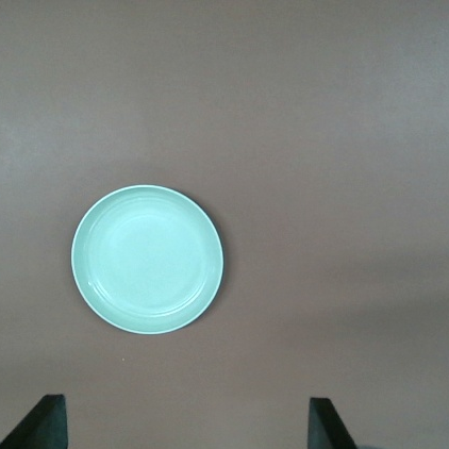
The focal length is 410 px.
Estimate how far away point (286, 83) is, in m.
0.522
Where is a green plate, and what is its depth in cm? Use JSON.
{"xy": [146, 247], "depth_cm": 55.7}
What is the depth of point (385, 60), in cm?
51.6
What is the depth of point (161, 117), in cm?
53.0
